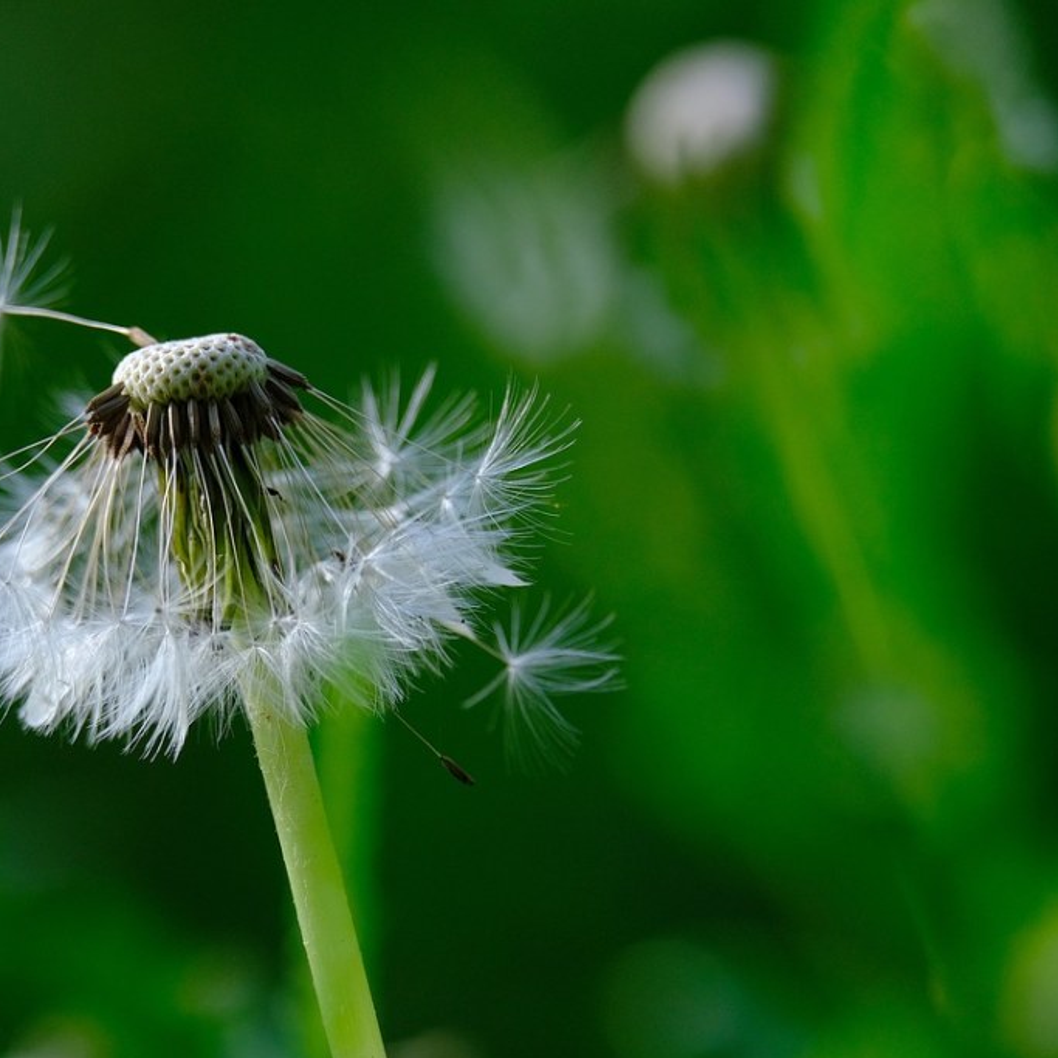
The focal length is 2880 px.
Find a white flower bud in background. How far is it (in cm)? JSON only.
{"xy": [700, 110], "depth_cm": 24.1}
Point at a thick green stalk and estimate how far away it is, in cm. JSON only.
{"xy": [326, 928], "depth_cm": 16.7}
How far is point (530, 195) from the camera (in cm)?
27.0
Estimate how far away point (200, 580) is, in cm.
18.8
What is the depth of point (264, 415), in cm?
18.6
